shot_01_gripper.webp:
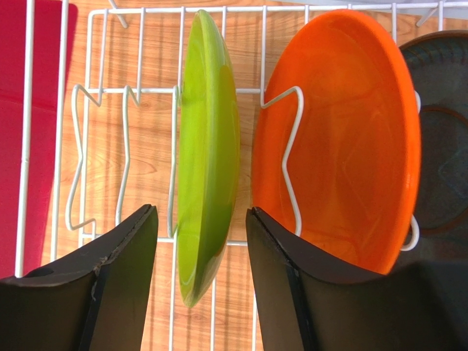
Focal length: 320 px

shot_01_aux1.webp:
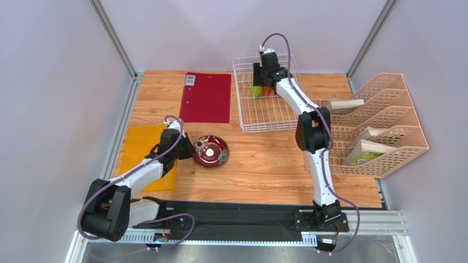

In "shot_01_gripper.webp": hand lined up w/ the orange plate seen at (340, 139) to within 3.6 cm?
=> no
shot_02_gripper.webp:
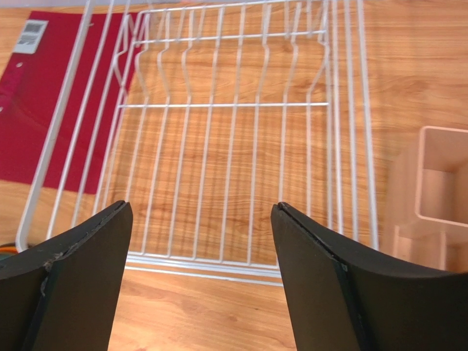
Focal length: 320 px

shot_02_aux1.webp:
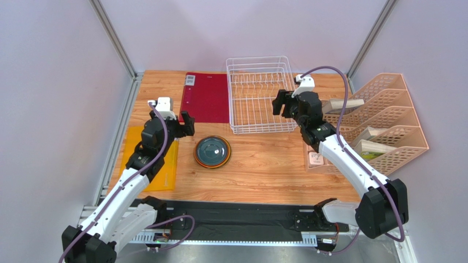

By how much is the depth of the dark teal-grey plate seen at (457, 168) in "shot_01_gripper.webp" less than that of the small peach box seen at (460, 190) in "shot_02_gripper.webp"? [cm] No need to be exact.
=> 17
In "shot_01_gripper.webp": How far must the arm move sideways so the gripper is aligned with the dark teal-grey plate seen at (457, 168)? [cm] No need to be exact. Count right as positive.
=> 12
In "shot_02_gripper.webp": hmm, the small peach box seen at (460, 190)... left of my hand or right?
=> right
